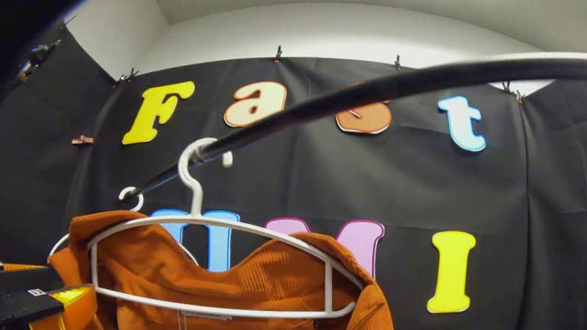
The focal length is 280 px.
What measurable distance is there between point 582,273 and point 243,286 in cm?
103.0

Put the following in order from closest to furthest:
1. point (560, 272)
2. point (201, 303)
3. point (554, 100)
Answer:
point (201, 303) < point (560, 272) < point (554, 100)

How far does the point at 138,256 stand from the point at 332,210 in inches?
23.90

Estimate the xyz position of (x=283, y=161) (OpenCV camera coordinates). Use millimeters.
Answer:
(-31, -13, 847)

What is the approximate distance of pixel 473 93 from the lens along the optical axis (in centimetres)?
98.4

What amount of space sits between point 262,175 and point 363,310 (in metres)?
0.667

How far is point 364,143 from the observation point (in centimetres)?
86.5

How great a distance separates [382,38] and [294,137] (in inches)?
40.10

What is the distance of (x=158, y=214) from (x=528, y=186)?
1399 millimetres

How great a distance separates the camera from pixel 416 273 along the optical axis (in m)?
0.663

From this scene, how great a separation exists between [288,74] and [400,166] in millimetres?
592

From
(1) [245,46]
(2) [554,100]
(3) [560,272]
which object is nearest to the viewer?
(3) [560,272]

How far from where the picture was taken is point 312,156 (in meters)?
0.849

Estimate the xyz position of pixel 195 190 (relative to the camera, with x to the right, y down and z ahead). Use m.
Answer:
(-0.103, 0.025, 0.266)

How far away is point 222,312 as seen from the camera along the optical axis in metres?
0.218

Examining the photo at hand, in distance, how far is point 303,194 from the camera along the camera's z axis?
0.797 m

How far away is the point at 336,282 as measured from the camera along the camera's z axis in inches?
9.17

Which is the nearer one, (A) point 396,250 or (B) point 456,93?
(A) point 396,250

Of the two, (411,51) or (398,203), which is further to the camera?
(411,51)

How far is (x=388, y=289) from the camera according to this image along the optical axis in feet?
2.126

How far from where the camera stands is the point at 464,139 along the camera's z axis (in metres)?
0.860

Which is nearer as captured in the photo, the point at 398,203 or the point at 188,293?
the point at 188,293

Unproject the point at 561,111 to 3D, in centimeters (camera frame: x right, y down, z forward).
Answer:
(109.4, -37.4, 71.0)
